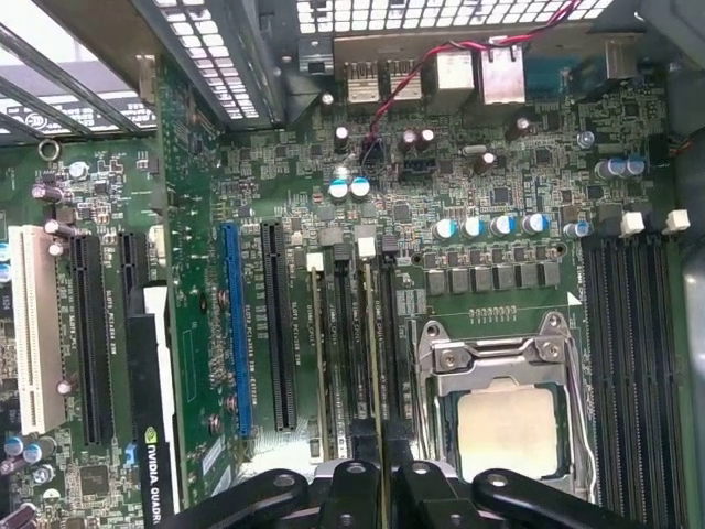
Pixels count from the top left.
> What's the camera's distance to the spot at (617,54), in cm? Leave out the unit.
17.6
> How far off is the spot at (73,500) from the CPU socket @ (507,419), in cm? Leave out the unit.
19.4
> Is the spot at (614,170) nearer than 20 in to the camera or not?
yes
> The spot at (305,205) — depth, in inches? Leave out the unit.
7.7
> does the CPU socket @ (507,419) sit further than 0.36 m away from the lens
no
